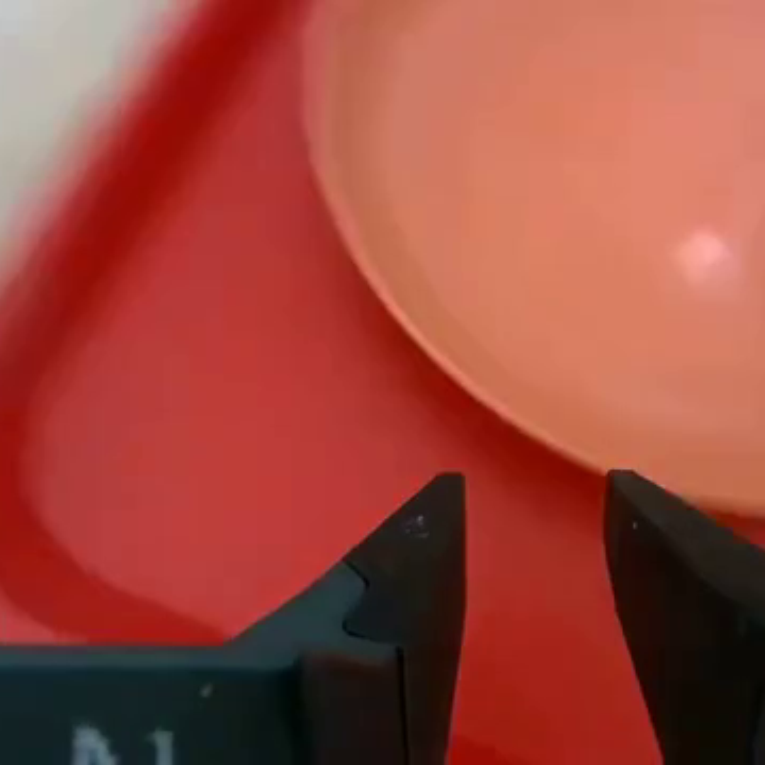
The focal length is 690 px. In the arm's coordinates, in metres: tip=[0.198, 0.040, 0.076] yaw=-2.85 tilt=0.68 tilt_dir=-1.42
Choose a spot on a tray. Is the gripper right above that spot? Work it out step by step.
Tray: at (194, 415)
Where the gripper would land: (467, 559)
Offset right in the image ≈ -0.082 m
Offset up in the image ≈ 0.041 m
Image right, in the arm's axes = (cos(yaw), sin(yaw)) = (cos(-2.85), sin(-2.85)) = (-0.958, -0.287)
Image up, in the arm's axes = (-sin(yaw), cos(yaw)) = (0.287, -0.958)
Move = offset right × image right + offset up × image up = -0.082 × (-0.958, -0.287) + 0.041 × (0.287, -0.958) = (0.090, -0.016) m
Target = tip + move = (0.198, 0.040) + (0.090, -0.016) = (0.288, 0.024) m
Distance to move = √(0.090² + (-0.016)²) = 0.091 m
Lined up (within 0.02 m)? 0.091 ≥ 0.02, so no
